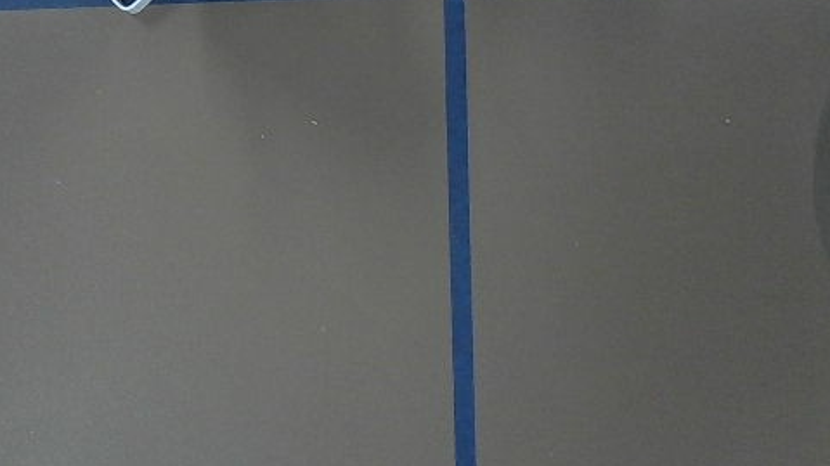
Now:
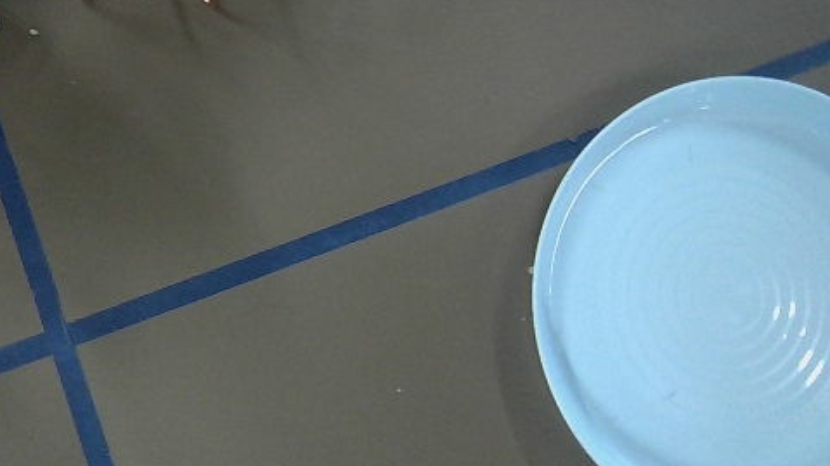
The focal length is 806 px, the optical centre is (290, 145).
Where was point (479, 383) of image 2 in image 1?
[797, 139]
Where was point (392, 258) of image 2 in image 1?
[762, 8]
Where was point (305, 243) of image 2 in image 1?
out of view
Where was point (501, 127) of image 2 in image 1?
out of view
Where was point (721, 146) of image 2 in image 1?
out of view
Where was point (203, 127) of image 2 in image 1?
out of view
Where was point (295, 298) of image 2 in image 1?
[665, 14]
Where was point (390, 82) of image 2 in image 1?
out of view
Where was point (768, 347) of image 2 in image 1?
out of view
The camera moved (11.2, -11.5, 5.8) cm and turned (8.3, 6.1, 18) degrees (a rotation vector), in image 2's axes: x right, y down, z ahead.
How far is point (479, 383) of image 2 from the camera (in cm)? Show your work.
In image 1: (797, 139)
Lens distortion: small
Without the rotation = (797, 139) rotated by (-8.3, -6.1, -18) degrees = (677, 117)
Shift in y = 117 - 383 = -266 px
Pixels from centre = 117 - 145 = -28 px
Depth = (focal length · move down - pixels from centre · move ahead) / shift = (806 · (-11.5) - (-28) · 5.8) / (-266) = (-9269 - (-162.4)) / (-266) = -9106.6 / (-266) = 34.2 cm
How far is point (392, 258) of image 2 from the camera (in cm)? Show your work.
In image 1: (762, 8)
Lens distortion: small
Without the rotation = (762, 8) rotated by (-8.3, -6.1, -18) degrees = (603, 13)
Shift in y = 13 - 258 = -245 px
Pixels from centre = 13 - 145 = -132 px
Depth = (focal length · move down - pixels from centre · move ahead) / shift = (806 · (-11.5) - (-132) · 5.8) / (-245) = (-9269 - (-765.6)) / (-245) = -8503.4 / (-245) = 34.7 cm
